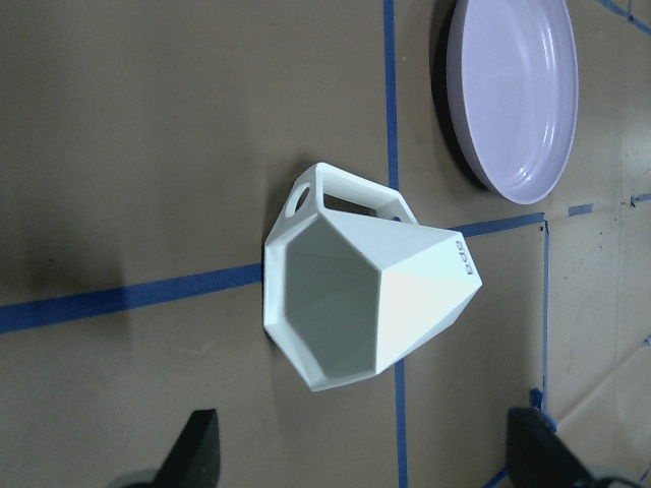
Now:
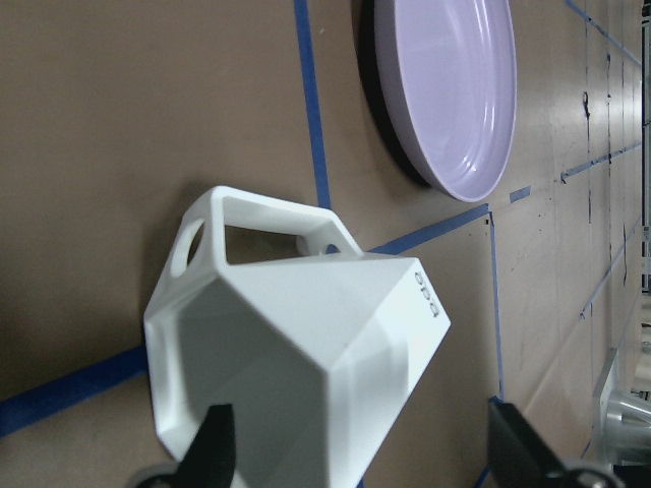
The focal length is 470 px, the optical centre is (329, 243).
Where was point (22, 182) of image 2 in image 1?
[207, 146]
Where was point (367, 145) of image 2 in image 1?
[433, 148]
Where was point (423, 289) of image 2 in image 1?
[462, 253]
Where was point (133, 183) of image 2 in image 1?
[266, 155]
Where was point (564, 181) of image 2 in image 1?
[633, 205]
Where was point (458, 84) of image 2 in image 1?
[521, 105]
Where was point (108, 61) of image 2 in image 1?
[260, 75]
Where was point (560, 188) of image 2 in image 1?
[629, 211]
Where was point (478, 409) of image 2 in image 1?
[519, 396]
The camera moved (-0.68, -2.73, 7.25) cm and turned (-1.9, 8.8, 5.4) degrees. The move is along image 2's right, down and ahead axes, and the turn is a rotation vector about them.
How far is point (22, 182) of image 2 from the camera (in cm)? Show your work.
Match in image 1: (207, 146)
Lens distortion: small
With the camera's turn undone = (207, 146) rotated by (1.9, -8.8, -5.4) degrees = (115, 140)
Parallax in x = 115 - 22 = 93 px
Pixels from centre = 115 - 329 = -214 px
Depth = (focal length * move right - pixels from centre * move ahead) / parallax = (470 * (-0.68) - (-214) * 7.25) / 93 = (-319.6 - (-1551.5)) / 93 = 1231.9 / 93 = 13.2 cm
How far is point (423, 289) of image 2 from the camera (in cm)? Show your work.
Match in image 1: (462, 253)
Lens distortion: small
With the camera's turn undone = (462, 253) rotated by (1.9, -8.8, -5.4) degrees = (386, 228)
Parallax in y = 228 - 289 = -61 px
Pixels from centre = 228 - 243 = -15 px
Depth = (focal length * move down - pixels from centre * move ahead) / parallax = (470 * (-2.73) - (-15) * 7.25) / (-61) = (-1283.1 - (-108.75)) / (-61) = -1174.35 / (-61) = 19.3 cm
